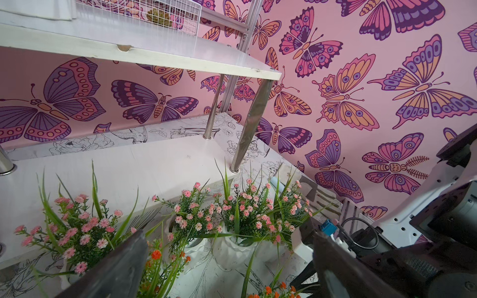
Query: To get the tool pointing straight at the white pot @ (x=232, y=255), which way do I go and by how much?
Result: Approximately 0.4 centimeters right and 24.6 centimeters down.
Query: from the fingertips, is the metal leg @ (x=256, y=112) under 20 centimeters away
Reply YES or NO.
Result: NO
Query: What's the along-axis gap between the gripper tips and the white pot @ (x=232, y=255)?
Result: Still 14.4 centimeters.
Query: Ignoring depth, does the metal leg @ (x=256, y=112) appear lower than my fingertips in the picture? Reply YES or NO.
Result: NO.
